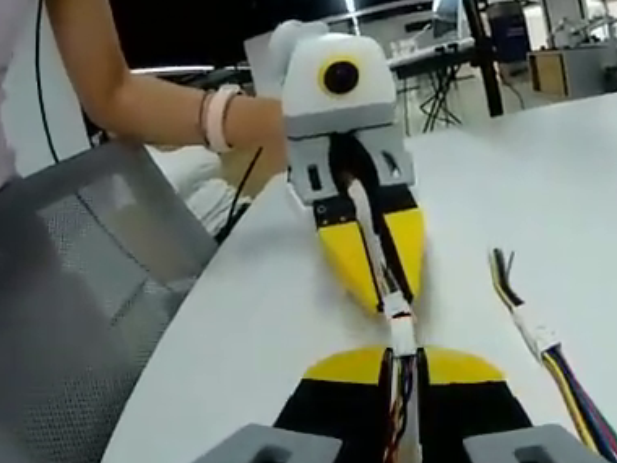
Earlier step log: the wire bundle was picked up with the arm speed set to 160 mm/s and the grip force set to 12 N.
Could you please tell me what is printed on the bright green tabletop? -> The tabletop is white, not green.
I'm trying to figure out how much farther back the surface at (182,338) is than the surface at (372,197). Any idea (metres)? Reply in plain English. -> It's 0.040 m deeper.
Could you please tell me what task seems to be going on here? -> Handling a bundle of wires with grippers
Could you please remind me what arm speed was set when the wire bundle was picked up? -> The arm speed was set to 160 mm/s.
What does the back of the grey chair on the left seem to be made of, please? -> Mesh fabric
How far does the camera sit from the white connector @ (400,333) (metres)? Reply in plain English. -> 0.135 m.
